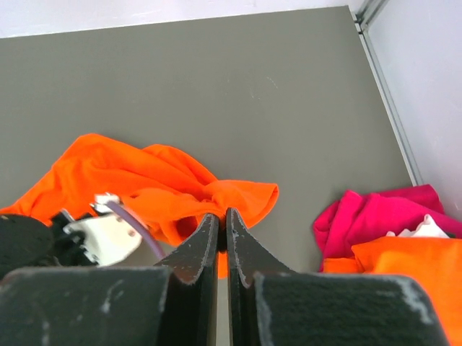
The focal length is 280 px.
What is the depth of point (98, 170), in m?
0.435
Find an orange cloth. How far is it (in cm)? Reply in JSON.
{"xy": [159, 182], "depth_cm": 43.8}
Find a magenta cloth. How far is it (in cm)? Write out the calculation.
Pixel: (358, 219)
Edge pixels: (314, 229), (443, 207)
Apparent size = √((443 - 314)² + (229 - 207)²) = 131 px
Actual size ≈ 21.7 cm
Distance = focal length × actual size / apparent size = 280 × 21.7 / 131 = 46.4 cm
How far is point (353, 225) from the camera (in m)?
0.430
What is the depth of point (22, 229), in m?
0.219
